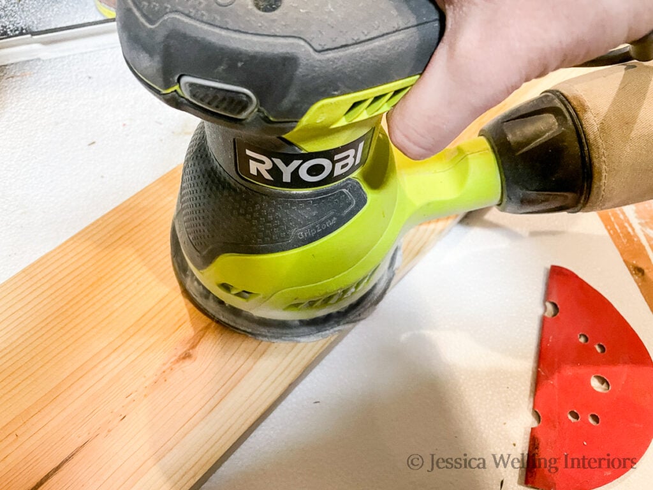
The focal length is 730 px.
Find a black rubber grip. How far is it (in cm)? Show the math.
Position in the image: (252, 210)
Endpoints: (177, 207), (354, 215)
Size in the image = sqrt((354 - 177)^2 + (215 - 207)^2) = 177 px
True size: about 8.7 cm
Depth = focal length * true size / size in the image = 730 * 8.7 / 177 = 35.9 cm
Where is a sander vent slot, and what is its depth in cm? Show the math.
Position in the image: (332, 296)
Endpoints: (286, 310), (378, 268)
Size in the image = sqrt((378 - 286)^2 + (310 - 268)^2) = 101 px
True size: about 5.7 cm
Depth = focal length * true size / size in the image = 730 * 5.7 / 101 = 41.2 cm
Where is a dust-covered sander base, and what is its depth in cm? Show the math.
Position in the image: (276, 325)
Endpoints: (186, 295), (366, 315)
Size in the image = sqrt((366 - 186)^2 + (315 - 295)^2) = 181 px
True size: about 10.5 cm
Depth = focal length * true size / size in the image = 730 * 10.5 / 181 = 42.3 cm
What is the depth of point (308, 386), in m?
0.439
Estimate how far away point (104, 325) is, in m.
0.417
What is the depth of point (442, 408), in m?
0.435
